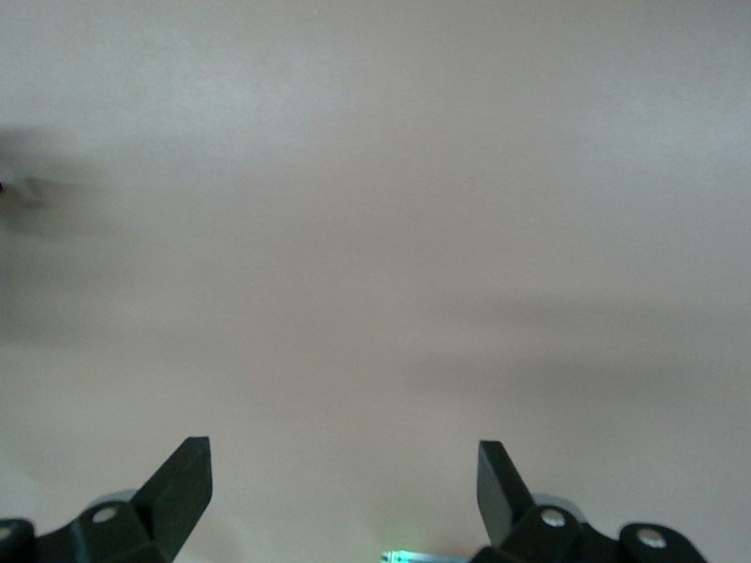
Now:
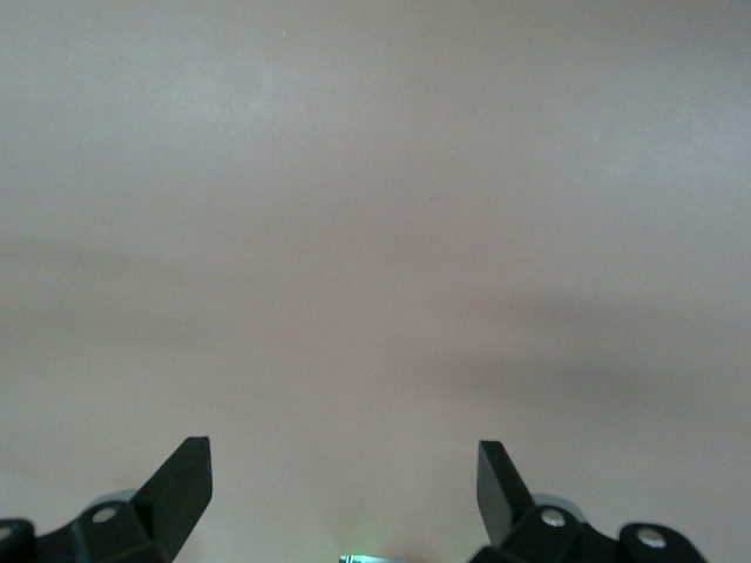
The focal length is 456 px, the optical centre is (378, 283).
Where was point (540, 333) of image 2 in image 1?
[585, 315]
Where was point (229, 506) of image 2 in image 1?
[267, 506]
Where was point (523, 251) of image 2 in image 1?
[567, 230]
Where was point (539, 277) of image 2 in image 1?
[583, 256]
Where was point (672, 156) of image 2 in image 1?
[720, 125]
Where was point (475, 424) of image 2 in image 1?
[520, 411]
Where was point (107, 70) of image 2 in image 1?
[132, 59]
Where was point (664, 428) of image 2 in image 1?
[716, 408]
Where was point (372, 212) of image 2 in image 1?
[410, 196]
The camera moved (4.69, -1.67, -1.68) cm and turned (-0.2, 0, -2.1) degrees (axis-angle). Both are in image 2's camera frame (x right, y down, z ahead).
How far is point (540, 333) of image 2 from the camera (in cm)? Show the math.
Same point in image 1: (585, 315)
Lens distortion: small
Without the rotation = (585, 315) rotated by (0.2, 0, 2.1) degrees = (584, 321)
Parallax in x = 584 - 540 = 44 px
Pixels from centre = 584 - 378 = 206 px
Depth = (focal length * move right - pixels from centre * move ahead) / parallax = (456 * 4.69 - 206 * (-1.68)) / 44 = (2138.64 - (-346.08)) / 44 = 2484.72 / 44 = 56.5 cm
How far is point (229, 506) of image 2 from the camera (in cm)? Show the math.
Same point in image 1: (267, 506)
Lens distortion: small
Without the rotation = (267, 506) rotated by (0.2, 0, 2.1) degrees = (259, 500)
Parallax in x = 259 - 229 = 30 px
Pixels from centre = 259 - 378 = -119 px
Depth = (focal length * move right - pixels from centre * move ahead) / parallax = (456 * 4.69 - (-119) * (-1.68)) / 30 = (2138.64 - 199.92) / 30 = 1938.72 / 30 = 64.6 cm
